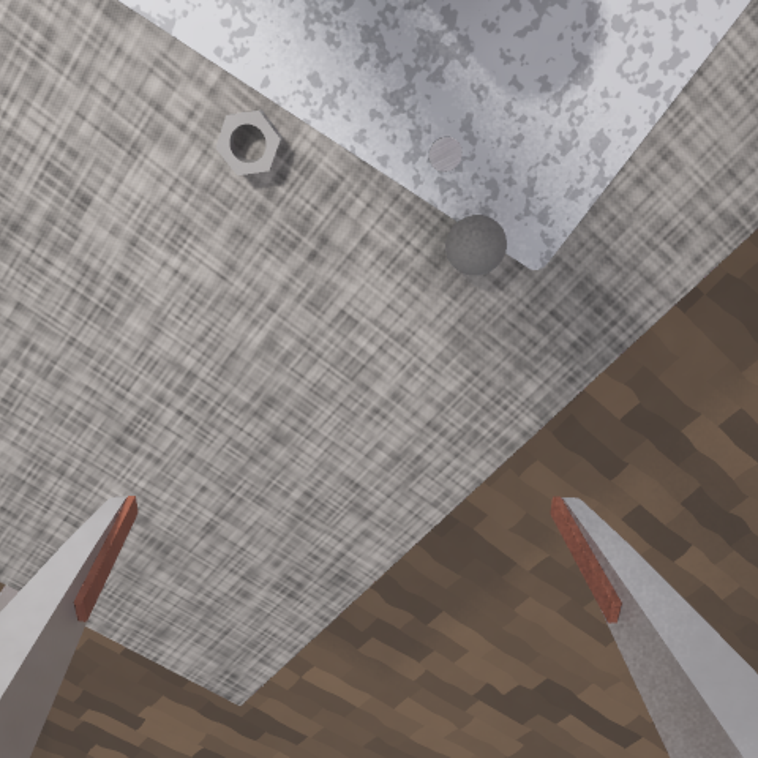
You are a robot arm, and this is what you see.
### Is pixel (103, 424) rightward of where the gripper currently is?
no

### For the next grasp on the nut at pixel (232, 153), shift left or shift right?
left

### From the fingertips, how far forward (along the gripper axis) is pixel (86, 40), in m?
0.356 meters

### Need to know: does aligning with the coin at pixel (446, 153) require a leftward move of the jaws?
no

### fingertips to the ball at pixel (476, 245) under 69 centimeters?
yes

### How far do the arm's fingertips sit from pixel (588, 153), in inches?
15.8 inches

